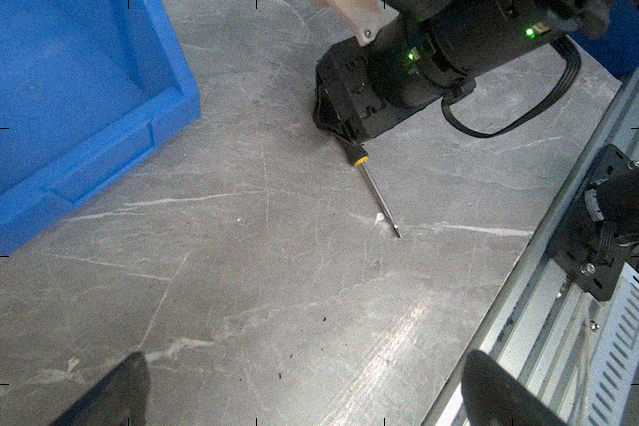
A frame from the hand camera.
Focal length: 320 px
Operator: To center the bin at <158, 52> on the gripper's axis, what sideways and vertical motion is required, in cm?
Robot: Move the gripper 9.8 cm to the left and 6.5 cm up.
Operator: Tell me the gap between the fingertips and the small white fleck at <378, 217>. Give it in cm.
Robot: The fingertips are 21.4 cm from the small white fleck at <378, 217>.
